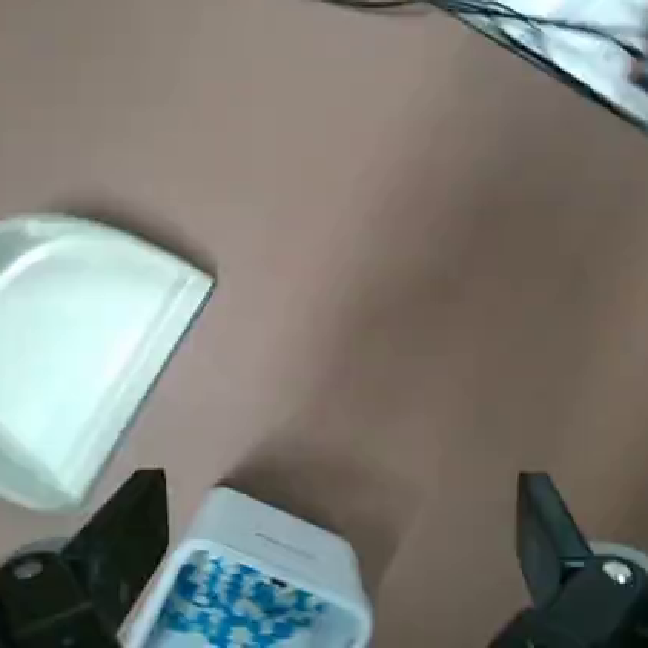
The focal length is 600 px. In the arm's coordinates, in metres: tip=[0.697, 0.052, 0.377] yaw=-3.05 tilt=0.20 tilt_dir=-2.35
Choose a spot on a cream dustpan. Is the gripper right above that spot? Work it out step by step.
Cream dustpan: pixel (39, 332)
Going straight down, the gripper lands at: (310, 346)
Error right in the picture ≈ -0.227 m
Error up in the picture ≈ 0.016 m
Picture right, in the arm's axes = (cos(yaw), sin(yaw)) = (cos(-3.05), sin(-3.05)) = (-0.996, -0.091)
Picture up, in the arm's axes = (-sin(yaw), cos(yaw)) = (0.091, -0.996)
Move = error right × picture right + error up × picture up = -0.227 × (-0.996, -0.091) + 0.016 × (0.091, -0.996) = (0.228, 0.005) m
Goal = tip + move = (0.697, 0.052) + (0.228, 0.005) = (0.925, 0.057) m
Length of the move = √(0.228² + 0.005²) = 0.228 m
Lined up (within 0.02 m)? 0.228 ≥ 0.02, so no
